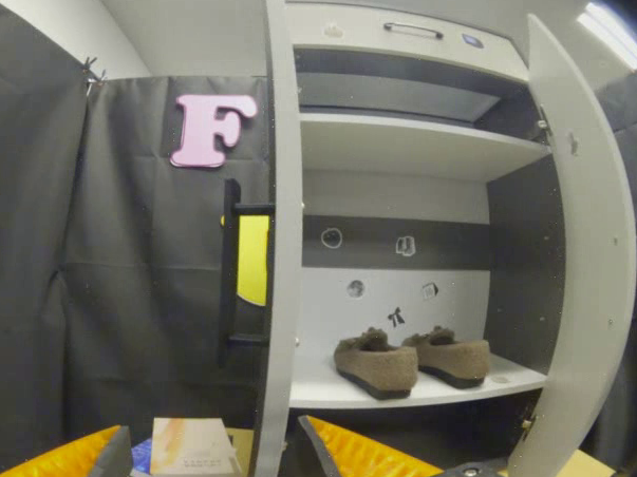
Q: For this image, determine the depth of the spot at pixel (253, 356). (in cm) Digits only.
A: 98.7
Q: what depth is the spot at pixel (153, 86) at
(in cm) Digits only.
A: 106.9
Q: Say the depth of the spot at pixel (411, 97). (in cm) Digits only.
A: 70.2
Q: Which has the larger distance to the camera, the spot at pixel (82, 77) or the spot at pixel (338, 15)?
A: spot at pixel (82, 77)
